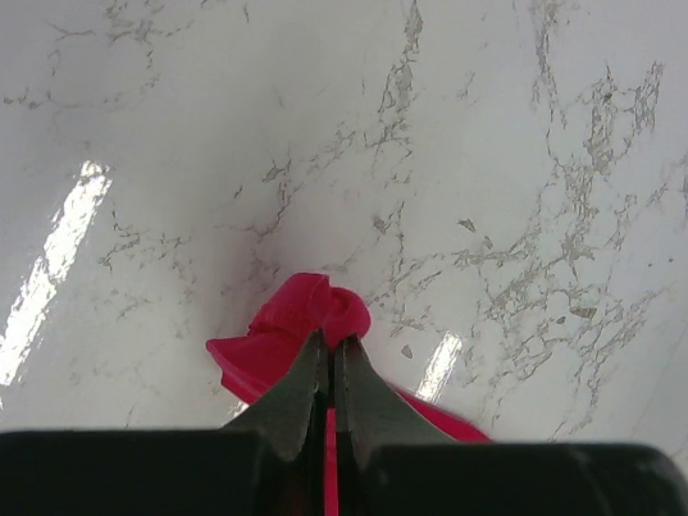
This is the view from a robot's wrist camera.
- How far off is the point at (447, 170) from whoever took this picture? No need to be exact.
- 0.32 meters
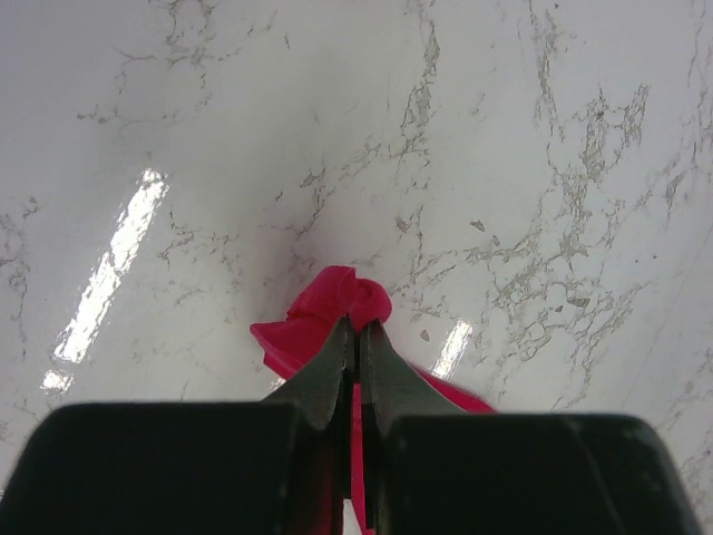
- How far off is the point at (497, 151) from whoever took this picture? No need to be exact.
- 0.32 meters
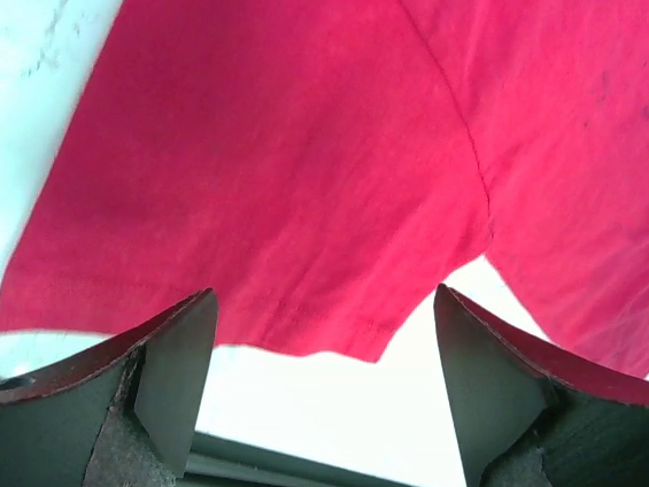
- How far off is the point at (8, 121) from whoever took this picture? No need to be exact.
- 0.13 meters
